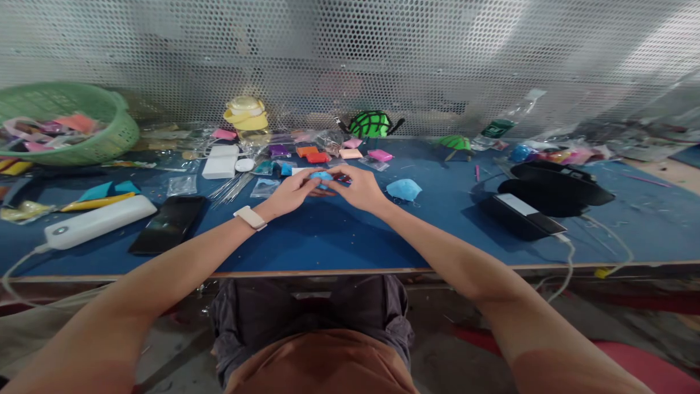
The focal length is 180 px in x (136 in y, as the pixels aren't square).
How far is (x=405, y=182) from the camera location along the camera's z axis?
1.498ft

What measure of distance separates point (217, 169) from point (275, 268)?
352mm

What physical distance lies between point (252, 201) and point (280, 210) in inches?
4.72

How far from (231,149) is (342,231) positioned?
1.466 ft

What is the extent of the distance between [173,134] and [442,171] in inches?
33.01

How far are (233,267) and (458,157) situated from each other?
0.722m

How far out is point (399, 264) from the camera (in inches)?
13.18

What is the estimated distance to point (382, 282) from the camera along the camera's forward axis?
21.37 inches

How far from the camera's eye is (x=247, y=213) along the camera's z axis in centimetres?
28.3

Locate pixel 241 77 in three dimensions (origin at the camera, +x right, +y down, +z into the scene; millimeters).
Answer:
(-351, -516, 535)

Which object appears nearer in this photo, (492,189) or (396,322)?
(396,322)

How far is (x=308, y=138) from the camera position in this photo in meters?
0.597

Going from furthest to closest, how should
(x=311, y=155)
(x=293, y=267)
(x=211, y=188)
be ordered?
(x=311, y=155)
(x=211, y=188)
(x=293, y=267)

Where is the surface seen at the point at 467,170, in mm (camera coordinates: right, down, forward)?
(347, -103, 610)

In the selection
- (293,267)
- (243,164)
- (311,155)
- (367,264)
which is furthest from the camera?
(311,155)

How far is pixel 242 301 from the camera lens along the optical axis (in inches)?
16.72

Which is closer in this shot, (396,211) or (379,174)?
(396,211)

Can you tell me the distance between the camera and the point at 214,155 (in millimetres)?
442

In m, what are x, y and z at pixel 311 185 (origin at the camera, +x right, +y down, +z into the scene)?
(-0.075, -0.030, 0.335)

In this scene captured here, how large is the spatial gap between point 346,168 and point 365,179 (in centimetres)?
4.5

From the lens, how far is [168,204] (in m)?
0.326

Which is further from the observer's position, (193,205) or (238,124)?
(238,124)

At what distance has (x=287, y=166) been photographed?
1.512 feet
